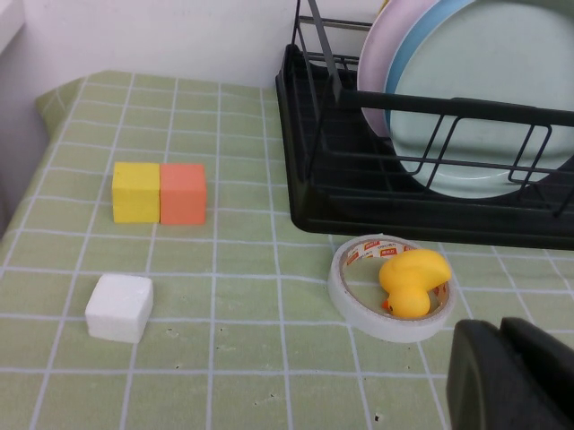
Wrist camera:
[request] Which one is farther, camera-wise: pixel x=218, y=102 or the rack at x=359, y=193? Answer in a sentence.
[reply] That would be pixel x=218, y=102.
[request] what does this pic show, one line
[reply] A tiled tabletop with a black dish rack of plates, a few coloured blocks and a small round dish or ring with a yellow-orange object in it.
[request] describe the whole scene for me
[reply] A greenish tiled surface with a black dish rack at the upper right holding pink, blue and pale plates. A yellow and an orange block sit side by side at the left, with a white block nearer the camera. Near the rack is a pale round dish or ring with a yellow-orange object in it, and a dark gripper part shows at the lower right.
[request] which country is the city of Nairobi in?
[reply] Nairobi is in Kenya.
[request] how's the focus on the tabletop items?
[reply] Mostly sharp
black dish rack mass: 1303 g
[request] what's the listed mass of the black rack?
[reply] 1303 g
